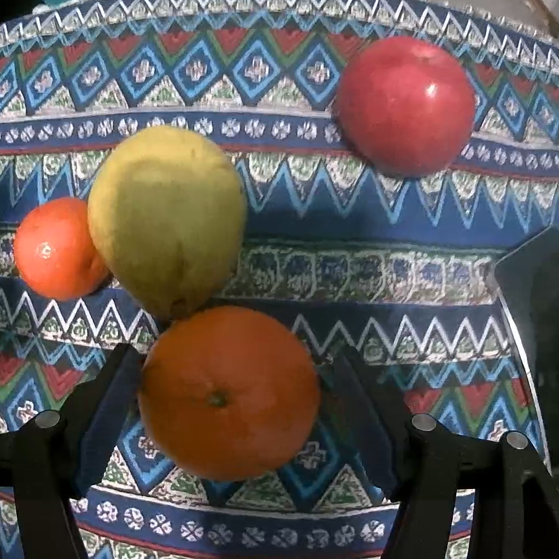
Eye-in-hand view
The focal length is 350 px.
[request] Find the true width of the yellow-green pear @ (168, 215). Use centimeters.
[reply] 5.9 cm
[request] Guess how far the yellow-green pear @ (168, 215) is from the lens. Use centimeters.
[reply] 11.4 cm
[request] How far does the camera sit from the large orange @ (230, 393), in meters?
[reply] 0.101 m
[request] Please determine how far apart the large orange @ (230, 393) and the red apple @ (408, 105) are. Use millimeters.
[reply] 130 mm
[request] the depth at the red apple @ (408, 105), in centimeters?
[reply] 12.2 cm
